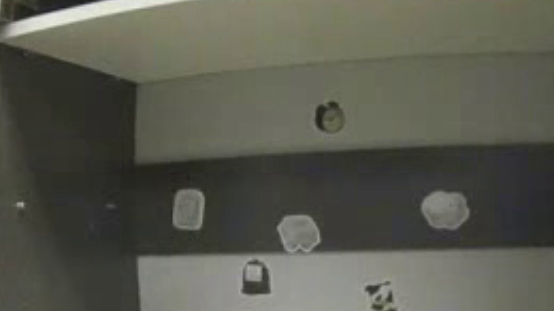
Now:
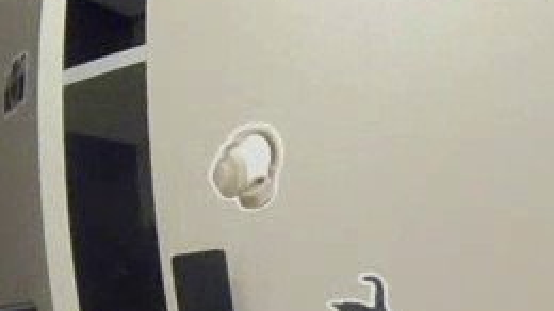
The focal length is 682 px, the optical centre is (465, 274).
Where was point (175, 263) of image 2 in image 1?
moved
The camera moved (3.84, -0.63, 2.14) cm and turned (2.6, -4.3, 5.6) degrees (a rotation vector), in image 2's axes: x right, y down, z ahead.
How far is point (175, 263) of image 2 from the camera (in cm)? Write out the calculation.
Match in image 1: it moved, so can't triangulate
Depth by eye ~ 35.8 cm
